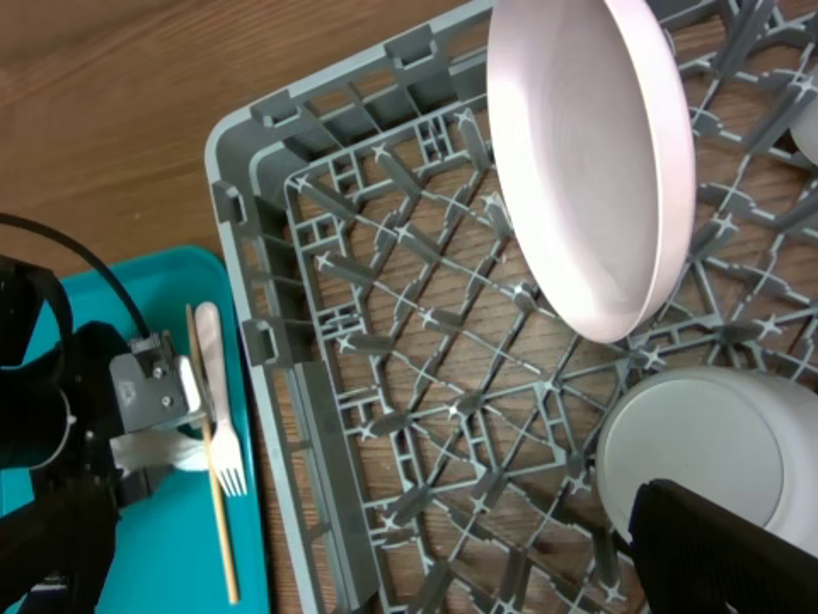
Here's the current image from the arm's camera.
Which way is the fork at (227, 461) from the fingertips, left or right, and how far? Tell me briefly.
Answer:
0.116m to the left to line up with the fork.
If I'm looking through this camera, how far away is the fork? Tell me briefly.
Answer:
Roughly 0.437m from the viewpoint.
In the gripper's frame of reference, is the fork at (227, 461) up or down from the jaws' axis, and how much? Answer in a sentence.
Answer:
The gripper's vertical error to the fork at (227, 461), expressed in its own frame, is 0.223m down.
